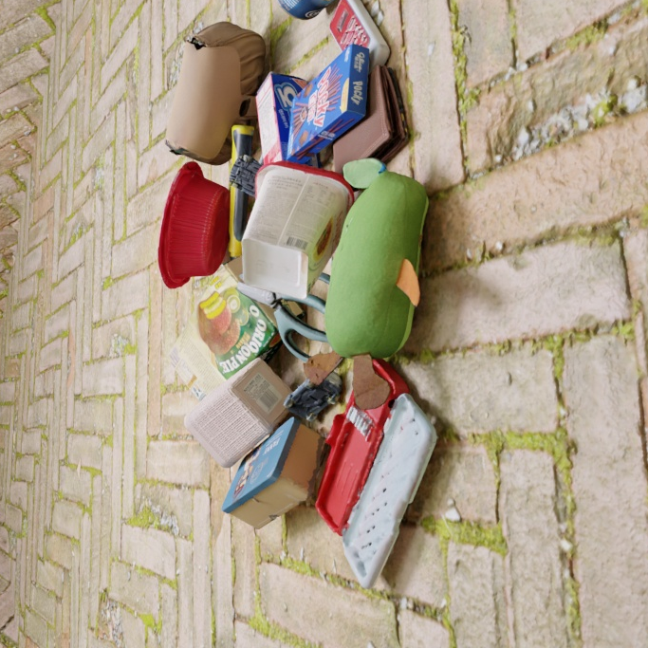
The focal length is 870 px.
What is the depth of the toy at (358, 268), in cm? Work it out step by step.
Edges: (402, 174), (358, 407)
Actual size: about 24.2 cm
Size in the image = sqrt((402 - 358)^2 + (407 - 174)^2) = 237 px
Depth = focal length * actual size / size in the image = 870 * 24.2 / 237 = 88.8 cm
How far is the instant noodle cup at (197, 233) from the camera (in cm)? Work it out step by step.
Edges: (196, 162), (175, 288)
Actual size: about 19.0 cm
Size in the image = sqrt((196 - 175)^2 + (288 - 162)^2) = 128 px
Depth = focal length * actual size / size in the image = 870 * 19.0 / 128 = 129.1 cm
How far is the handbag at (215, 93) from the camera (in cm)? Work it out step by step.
Edges: (233, 23), (198, 162)
Actual size: about 20.7 cm
Size in the image = sqrt((233 - 198)^2 + (162 - 23)^2) = 143 px
Depth = focal length * actual size / size in the image = 870 * 20.7 / 143 = 125.9 cm
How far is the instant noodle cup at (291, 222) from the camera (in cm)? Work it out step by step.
Edges: (309, 167), (277, 295)
Actual size: about 14.8 cm
Size in the image = sqrt((309 - 277)^2 + (295 - 167)^2) = 132 px
Depth = focal length * actual size / size in the image = 870 * 14.8 / 132 = 97.5 cm
